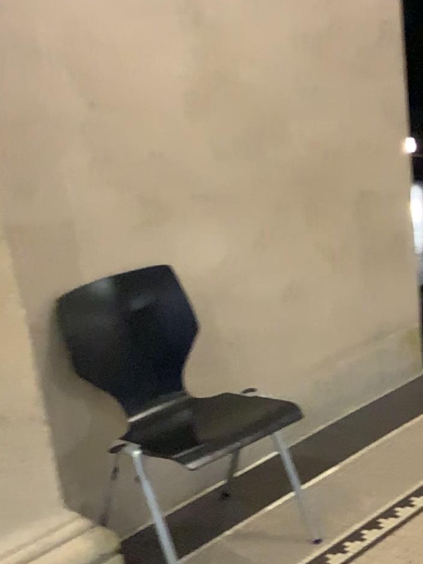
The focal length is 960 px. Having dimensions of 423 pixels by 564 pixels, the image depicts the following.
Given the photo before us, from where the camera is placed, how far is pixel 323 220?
137 inches

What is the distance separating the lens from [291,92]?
3.30m

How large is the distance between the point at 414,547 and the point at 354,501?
338 mm

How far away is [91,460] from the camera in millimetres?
2825

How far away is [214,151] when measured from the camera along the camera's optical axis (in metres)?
3.10

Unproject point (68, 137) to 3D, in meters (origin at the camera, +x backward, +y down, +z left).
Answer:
(-2.72, -0.40, 0.39)

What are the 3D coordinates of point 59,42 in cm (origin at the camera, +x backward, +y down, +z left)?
(-267, -65, 41)

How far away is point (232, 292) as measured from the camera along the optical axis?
323 centimetres

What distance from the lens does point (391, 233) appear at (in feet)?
12.3

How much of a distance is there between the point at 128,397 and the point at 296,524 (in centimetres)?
65

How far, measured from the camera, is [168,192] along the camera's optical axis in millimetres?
2997

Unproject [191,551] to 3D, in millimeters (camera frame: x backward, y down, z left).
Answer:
(-2830, 801, 60)

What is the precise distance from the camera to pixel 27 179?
8.66ft

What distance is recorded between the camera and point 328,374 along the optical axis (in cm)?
360
